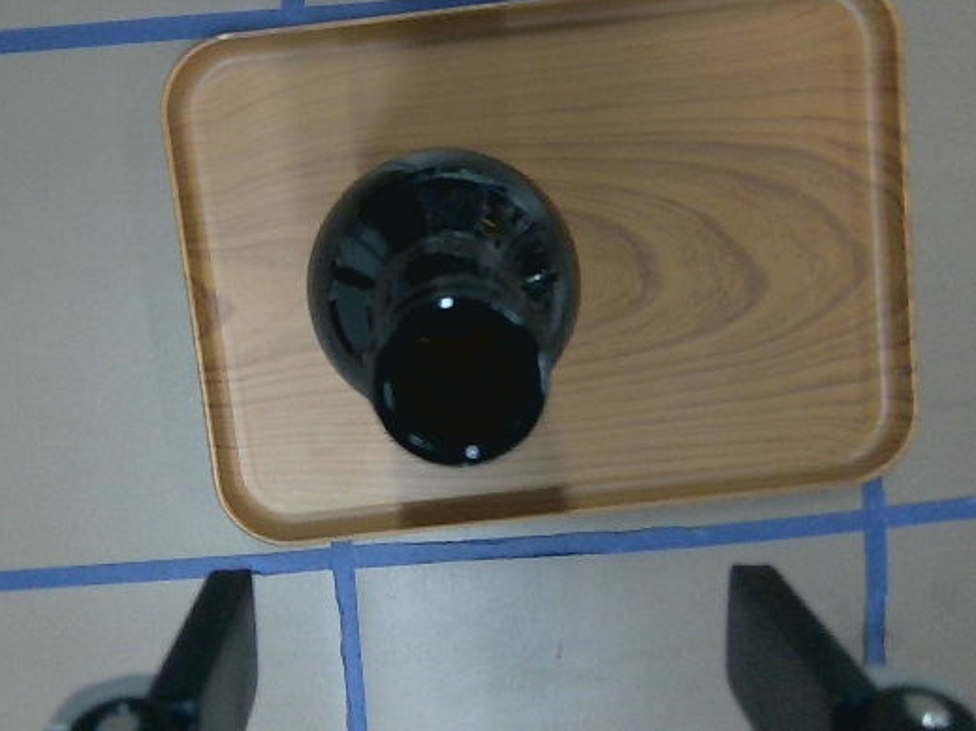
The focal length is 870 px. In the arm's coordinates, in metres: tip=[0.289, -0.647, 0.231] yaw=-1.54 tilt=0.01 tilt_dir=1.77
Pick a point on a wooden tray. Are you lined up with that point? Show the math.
Wooden tray: pixel (708, 124)
Where the gripper would land: (451, 356)
Offset right in the image ≈ 0.112 m
Offset up in the image ≈ 0.101 m
Image right, in the arm's axes = (cos(yaw), sin(yaw)) = (cos(-1.54), sin(-1.54)) = (0.031, -1.000)
Image up, in the arm's axes = (-sin(yaw), cos(yaw)) = (1.000, 0.031)
Move = offset right × image right + offset up × image up = 0.112 × (0.031, -1.000) + 0.101 × (1.000, 0.031) = (0.104, -0.109) m
Target = tip + move = (0.289, -0.647) + (0.104, -0.109) = (0.393, -0.756) m
Distance to move = √(0.104² + (-0.109)²) = 0.151 m
Lined up (within 0.02 m)? 0.151 ≥ 0.02, so no
